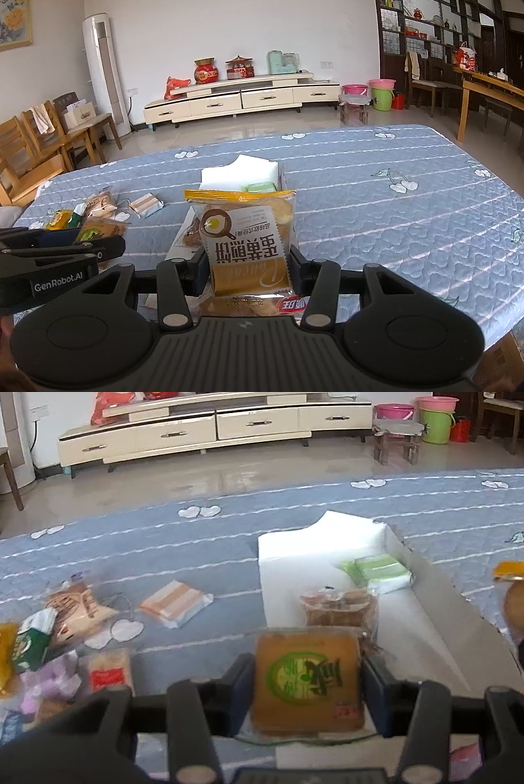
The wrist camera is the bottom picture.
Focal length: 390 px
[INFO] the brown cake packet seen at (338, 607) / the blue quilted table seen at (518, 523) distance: 42.1 cm
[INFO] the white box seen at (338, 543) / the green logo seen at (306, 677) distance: 37.4 cm
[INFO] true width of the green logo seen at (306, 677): 2.6 cm
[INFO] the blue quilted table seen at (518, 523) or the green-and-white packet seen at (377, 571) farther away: The blue quilted table
